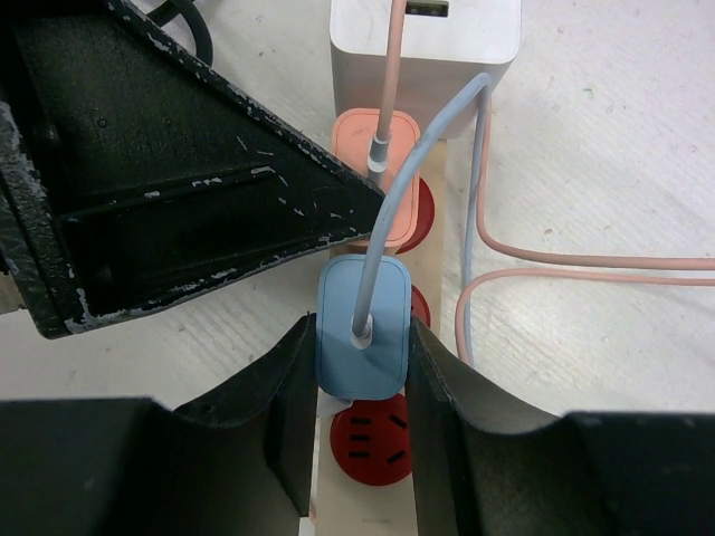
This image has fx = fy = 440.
Q: Where along the depth axis is the spot at pixel (x=91, y=99), counting from the camera?
A. 8.8 centimeters
B. 4.0 centimeters
A: A
Q: Which sits in front relative to the camera, the spot at pixel (x=244, y=158) or the spot at pixel (x=518, y=285)?
A. the spot at pixel (x=518, y=285)
B. the spot at pixel (x=244, y=158)
A: B
Q: How much distance separates the camera from the spot at pixel (x=305, y=510)?
A. 5.5 centimeters
B. 11.1 centimeters
C. 7.8 centimeters
A: B
